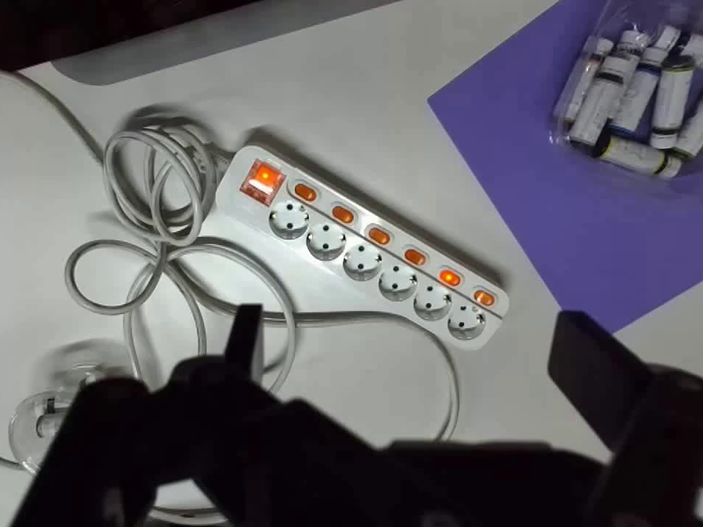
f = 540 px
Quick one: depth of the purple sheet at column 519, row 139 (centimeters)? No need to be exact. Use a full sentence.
The distance between the lens and the purple sheet at column 519, row 139 is 55 cm.

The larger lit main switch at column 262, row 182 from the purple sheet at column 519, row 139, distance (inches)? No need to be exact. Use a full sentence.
The distance of the larger lit main switch at column 262, row 182 from the purple sheet at column 519, row 139 is about 10 in.

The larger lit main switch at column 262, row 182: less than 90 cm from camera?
yes

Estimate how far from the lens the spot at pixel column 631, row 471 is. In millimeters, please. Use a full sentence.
The z-distance from the camera to the spot at pixel column 631, row 471 is 84 mm.

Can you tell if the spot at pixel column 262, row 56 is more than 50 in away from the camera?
no

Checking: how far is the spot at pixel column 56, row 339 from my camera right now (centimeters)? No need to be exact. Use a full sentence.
The spot at pixel column 56, row 339 appears at a camera distance of 58 cm.

